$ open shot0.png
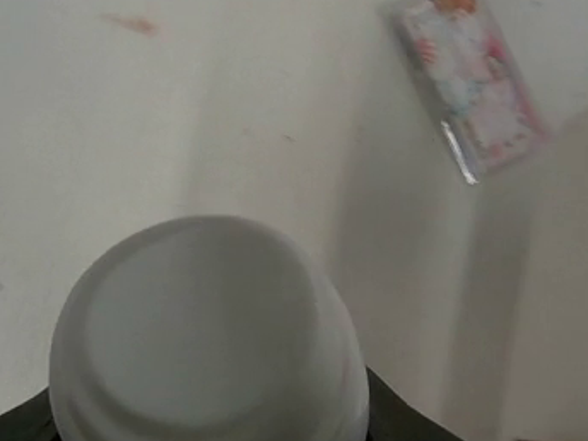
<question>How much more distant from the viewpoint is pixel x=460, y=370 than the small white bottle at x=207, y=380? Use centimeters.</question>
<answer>30.5 cm</answer>
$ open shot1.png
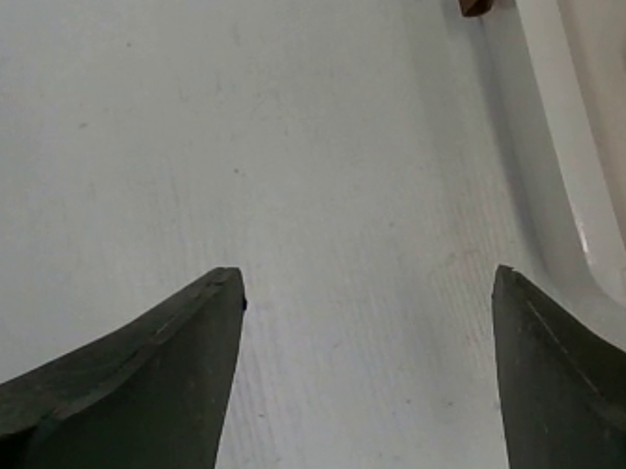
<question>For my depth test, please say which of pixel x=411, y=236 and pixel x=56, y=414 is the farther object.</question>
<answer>Pixel x=411, y=236</answer>
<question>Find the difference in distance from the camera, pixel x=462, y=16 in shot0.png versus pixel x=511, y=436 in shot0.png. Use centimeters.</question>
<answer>20.5 cm</answer>
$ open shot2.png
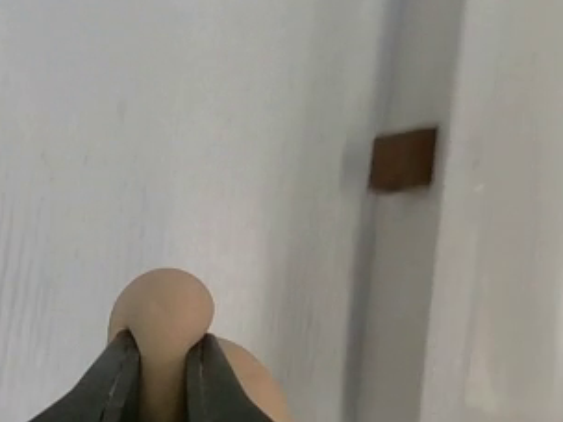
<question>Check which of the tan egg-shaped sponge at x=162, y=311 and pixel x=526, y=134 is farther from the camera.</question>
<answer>Pixel x=526, y=134</answer>
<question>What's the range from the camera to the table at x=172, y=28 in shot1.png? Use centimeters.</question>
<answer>33.3 cm</answer>
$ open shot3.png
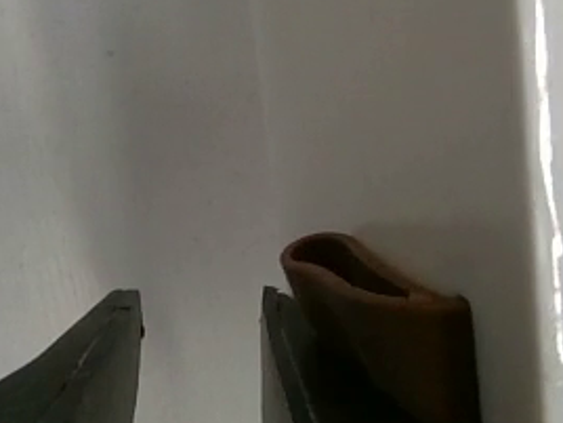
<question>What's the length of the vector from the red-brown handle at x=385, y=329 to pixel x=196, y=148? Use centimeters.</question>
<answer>20.1 cm</answer>
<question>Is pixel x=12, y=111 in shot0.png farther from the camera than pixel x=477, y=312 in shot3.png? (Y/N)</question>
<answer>Y</answer>
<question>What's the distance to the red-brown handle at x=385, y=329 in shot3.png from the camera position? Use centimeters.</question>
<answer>9.6 cm</answer>
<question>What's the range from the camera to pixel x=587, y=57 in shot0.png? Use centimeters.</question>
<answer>45.0 cm</answer>
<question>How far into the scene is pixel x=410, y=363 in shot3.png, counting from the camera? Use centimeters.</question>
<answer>9.4 cm</answer>
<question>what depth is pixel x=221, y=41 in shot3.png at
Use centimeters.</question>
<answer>28.5 cm</answer>
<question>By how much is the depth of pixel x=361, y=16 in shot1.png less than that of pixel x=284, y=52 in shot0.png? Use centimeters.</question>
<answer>7.8 cm</answer>
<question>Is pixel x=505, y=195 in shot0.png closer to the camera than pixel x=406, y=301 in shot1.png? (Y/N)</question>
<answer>N</answer>
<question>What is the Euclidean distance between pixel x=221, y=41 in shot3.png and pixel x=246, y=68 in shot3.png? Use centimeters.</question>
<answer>1.3 cm</answer>
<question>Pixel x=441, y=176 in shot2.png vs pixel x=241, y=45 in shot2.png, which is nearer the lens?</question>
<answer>Pixel x=441, y=176 in shot2.png</answer>
